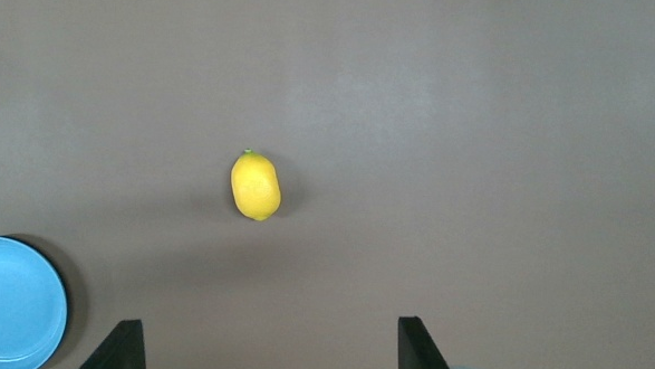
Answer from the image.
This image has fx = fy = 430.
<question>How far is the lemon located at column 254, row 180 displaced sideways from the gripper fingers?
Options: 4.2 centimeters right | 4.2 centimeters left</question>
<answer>4.2 centimeters left</answer>
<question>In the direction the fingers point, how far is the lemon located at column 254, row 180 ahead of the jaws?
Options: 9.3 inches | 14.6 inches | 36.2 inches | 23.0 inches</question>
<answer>14.6 inches</answer>
